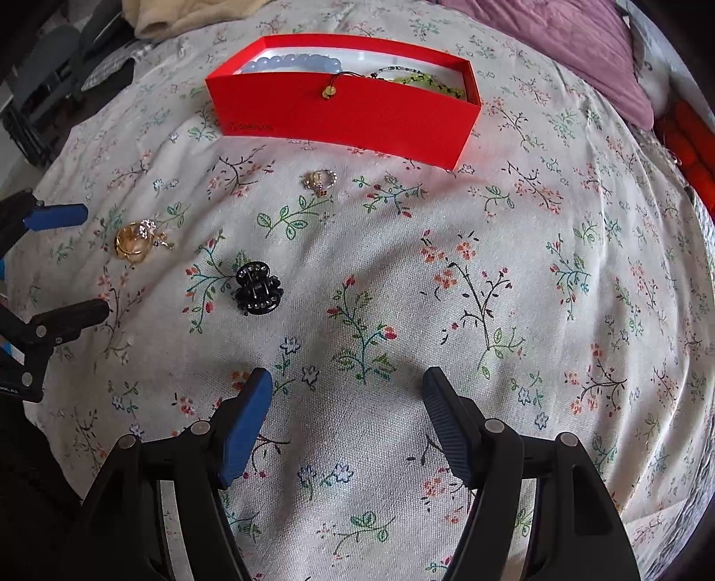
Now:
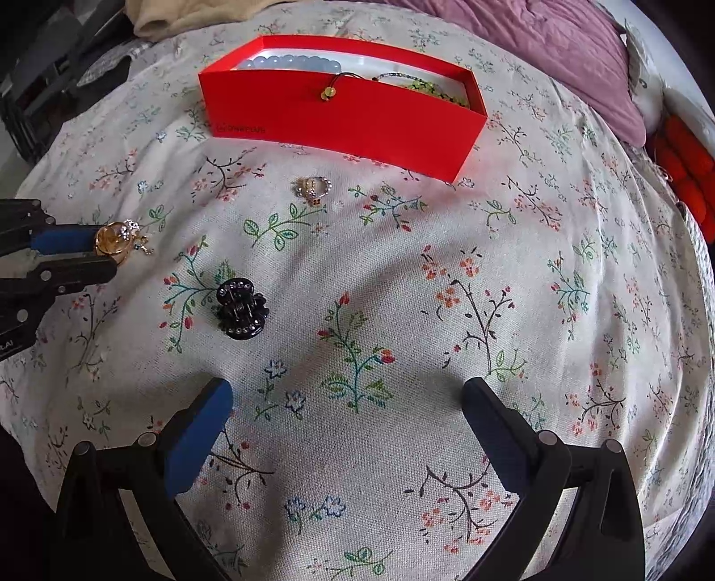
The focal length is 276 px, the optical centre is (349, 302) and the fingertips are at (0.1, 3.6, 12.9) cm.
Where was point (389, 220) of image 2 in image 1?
[391, 207]
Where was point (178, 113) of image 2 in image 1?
[188, 114]
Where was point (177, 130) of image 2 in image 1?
[188, 130]
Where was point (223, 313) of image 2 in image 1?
[242, 293]
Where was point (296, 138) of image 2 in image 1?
[302, 134]
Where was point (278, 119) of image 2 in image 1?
[284, 117]
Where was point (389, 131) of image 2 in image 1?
[389, 124]
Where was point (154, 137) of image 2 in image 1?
[167, 138]
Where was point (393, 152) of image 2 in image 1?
[394, 144]
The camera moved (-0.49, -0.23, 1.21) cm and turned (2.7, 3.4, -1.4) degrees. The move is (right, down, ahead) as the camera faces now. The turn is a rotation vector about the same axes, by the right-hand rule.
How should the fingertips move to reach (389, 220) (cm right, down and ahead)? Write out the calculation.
In image 1: (391, 207)
Lens distortion: small
With the camera's turn undone = (391, 207) rotated by (-2.7, -3.4, 1.4) degrees = (376, 223)
Parallax in x = 376 - 389 = -13 px
Pixels from centre = 376 - 349 = 27 px
Depth = (focal length * move right - pixels from centre * move ahead) / parallax = (276 * (-0.49) - 27 * 1.21) / (-13) = (-135.24 - 32.67) / (-13) = -167.91 / (-13) = 12.9 cm
Right of the camera: about 1.9 cm
Down from the camera: about -4.0 cm
Offset = (right, down, depth) - fingertips = (1.9, -4.0, 12.9) - (0.1, 3.6, 12.9) = (1.8, -7.6, 0.0) cm
If I closed now, would that point be between the fingertips? no
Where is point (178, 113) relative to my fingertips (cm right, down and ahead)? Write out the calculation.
In image 1: (188, 114)
Lens distortion: too large to triangulate
Depth by eye: about 15.9 cm
Right of the camera: about -14.7 cm
Down from the camera: about -16.1 cm
Offset = (right, down, depth) - fingertips = (-14.7, -16.1, 15.9) - (0.1, 3.6, 12.9) = (-14.8, -19.7, 3.0) cm
If I closed now, would that point be between the fingertips? no
